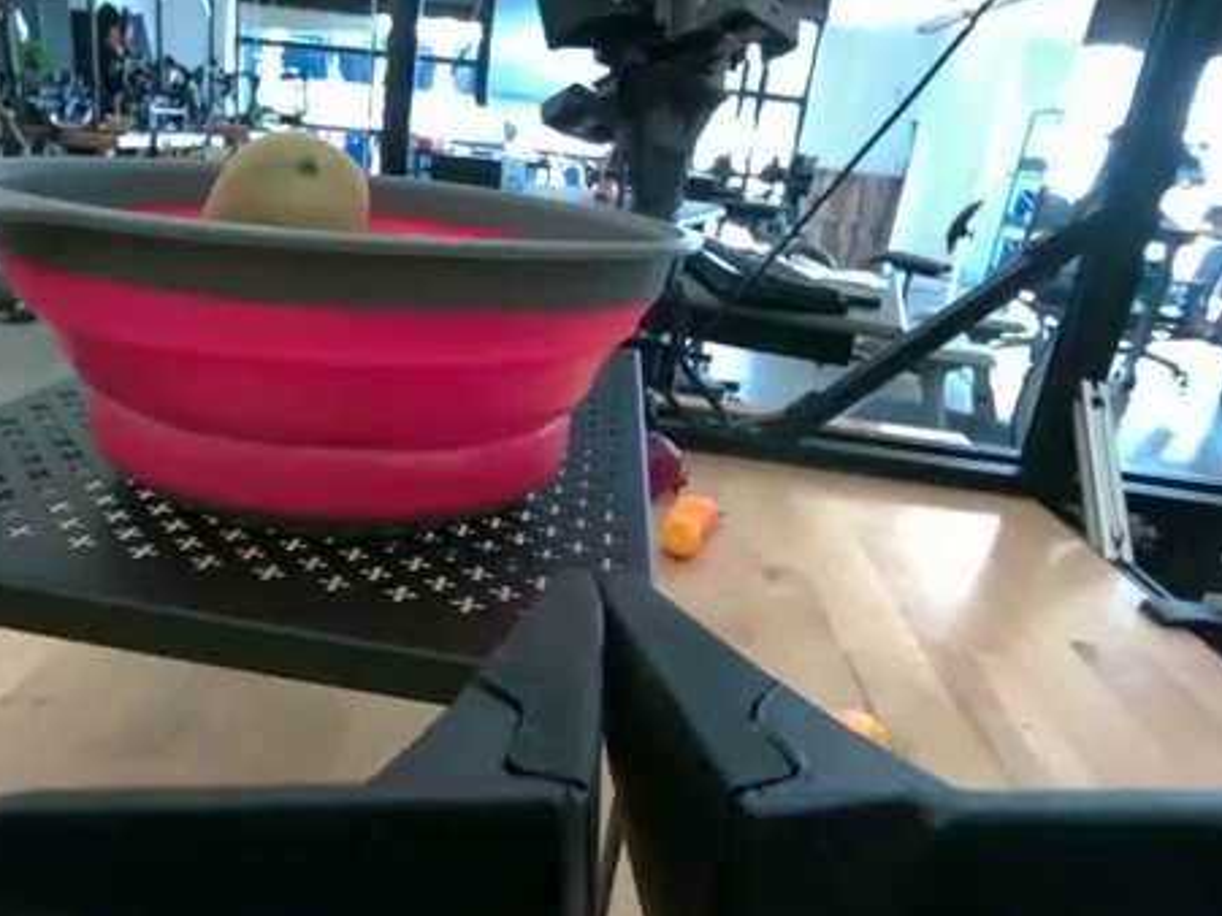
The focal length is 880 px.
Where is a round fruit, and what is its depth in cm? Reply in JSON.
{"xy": [293, 182], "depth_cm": 26.3}
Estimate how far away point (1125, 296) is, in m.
0.686
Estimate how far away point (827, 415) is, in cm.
75.3
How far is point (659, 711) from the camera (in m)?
0.075
